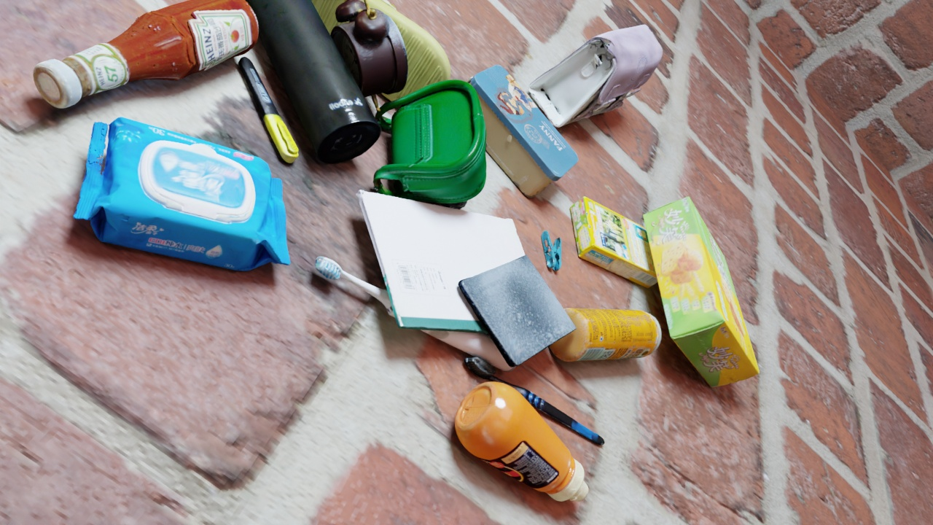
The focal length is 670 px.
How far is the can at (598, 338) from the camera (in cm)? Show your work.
Edge pixels: (550, 345), (658, 345)
True size parallel to the image plane ≈ 12.4 cm
Apparent size = 658 − 550 = 108 px
Distance from the camera = focal length × true size ÷ apparent size = 670 × 12.4 ÷ 108 = 76.9 cm
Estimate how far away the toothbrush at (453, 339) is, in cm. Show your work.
Edge pixels: (314, 266), (505, 361)
True size parallel to the image plane ≈ 19.8 cm
Apparent size = √((505 − 314)² + (361 − 266)²) = 213 px
Distance from the camera = focal length × true size ÷ apparent size = 670 × 19.8 ÷ 213 = 62.3 cm
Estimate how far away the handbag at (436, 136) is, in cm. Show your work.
Edge pixels: (447, 80), (447, 207)
True size parallel to the image plane ≈ 13.4 cm
Apparent size = 207 − 80 = 127 px
Distance from the camera = focal length × true size ÷ apparent size = 670 × 13.4 ÷ 127 = 70.7 cm
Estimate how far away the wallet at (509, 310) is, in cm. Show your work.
Edge pixels: (490, 269), (544, 348)
True size parallel to the image plane ≈ 9.6 cm
Apparent size = √((544 − 490)² + (348 − 269)²) = 96 px
Distance from the camera = focal length × true size ÷ apparent size = 670 × 9.6 ÷ 96 = 67.0 cm
